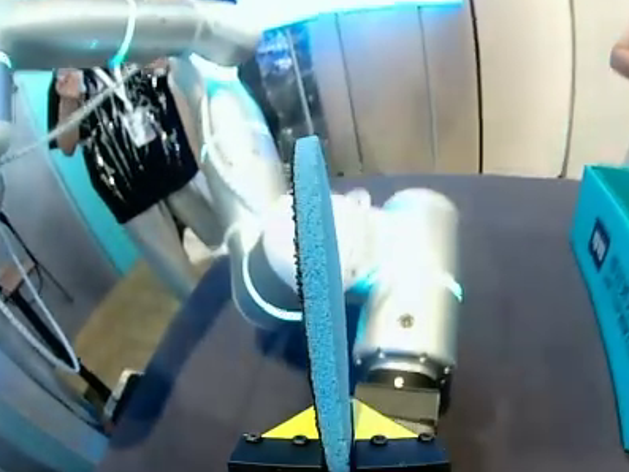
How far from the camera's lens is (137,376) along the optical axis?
3.093ft

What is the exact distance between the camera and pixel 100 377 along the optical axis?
4.822 ft

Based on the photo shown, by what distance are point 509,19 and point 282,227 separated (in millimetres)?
1698

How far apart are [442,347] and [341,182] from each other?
1.840ft

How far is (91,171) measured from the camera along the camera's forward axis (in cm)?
95.8

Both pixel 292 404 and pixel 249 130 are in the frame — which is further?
pixel 249 130

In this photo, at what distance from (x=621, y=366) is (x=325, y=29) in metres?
1.986

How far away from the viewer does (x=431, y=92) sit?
1.551 meters

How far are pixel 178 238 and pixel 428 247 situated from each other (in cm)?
111.0

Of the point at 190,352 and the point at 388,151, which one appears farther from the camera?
the point at 388,151

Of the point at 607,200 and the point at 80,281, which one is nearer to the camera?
the point at 607,200

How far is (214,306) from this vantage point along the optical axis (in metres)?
0.519

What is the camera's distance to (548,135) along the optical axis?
1.524 meters

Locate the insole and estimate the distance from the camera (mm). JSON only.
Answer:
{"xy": [316, 271], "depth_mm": 77}

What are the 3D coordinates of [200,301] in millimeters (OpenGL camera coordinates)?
(-196, -107, -539)

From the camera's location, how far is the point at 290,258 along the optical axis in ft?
0.913

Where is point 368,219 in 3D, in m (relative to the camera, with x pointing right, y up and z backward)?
(0.051, 0.016, -0.313)

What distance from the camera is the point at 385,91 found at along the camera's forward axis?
67.21 inches
